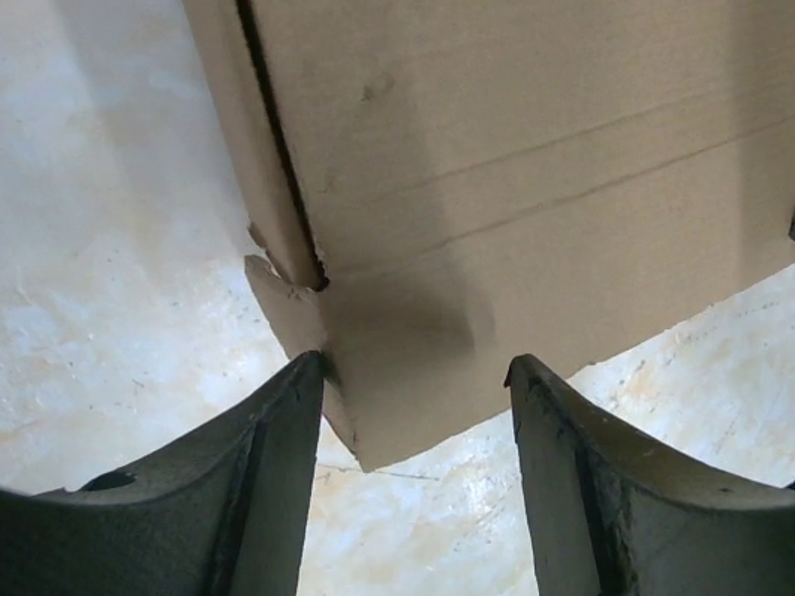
Is the tool tip left of the paper box at (533, 129)? Reply YES or NO.
YES

Estimate how much forward motion is left before the fingertips come level with the paper box at (533, 129). Measure in cm. Just the number.
4.7

